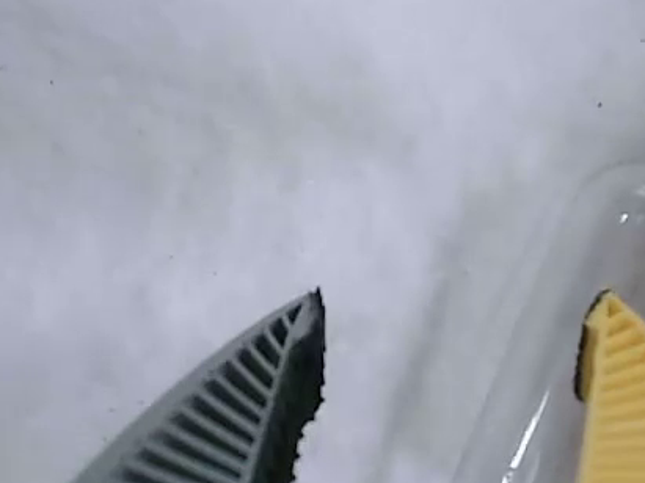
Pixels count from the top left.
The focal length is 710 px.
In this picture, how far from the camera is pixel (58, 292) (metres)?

It's 0.18 metres away.

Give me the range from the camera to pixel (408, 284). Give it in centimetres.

Roughly 18 centimetres from the viewpoint.

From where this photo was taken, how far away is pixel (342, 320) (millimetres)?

That's 176 millimetres.

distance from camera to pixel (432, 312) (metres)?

Its depth is about 0.18 metres.

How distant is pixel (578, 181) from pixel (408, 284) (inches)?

About 2 inches apart.

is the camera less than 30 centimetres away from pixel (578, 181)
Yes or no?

yes

